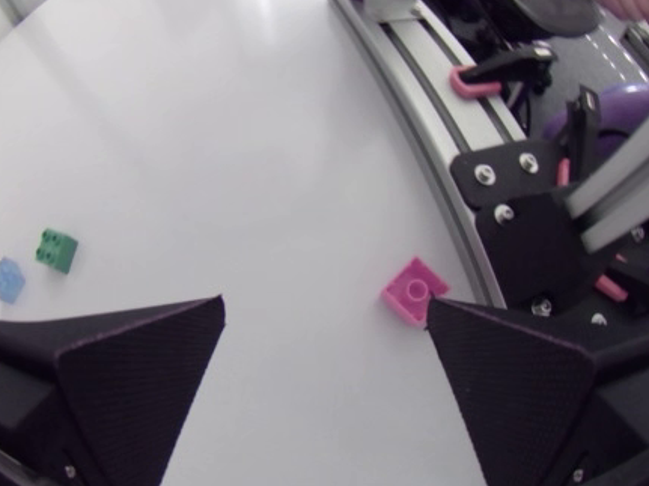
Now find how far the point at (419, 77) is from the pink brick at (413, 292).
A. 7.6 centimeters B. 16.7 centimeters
B
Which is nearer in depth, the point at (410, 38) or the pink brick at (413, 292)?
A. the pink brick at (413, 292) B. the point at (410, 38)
A
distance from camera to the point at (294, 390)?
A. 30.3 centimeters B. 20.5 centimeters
B
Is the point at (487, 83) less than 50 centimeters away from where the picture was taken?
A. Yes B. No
A
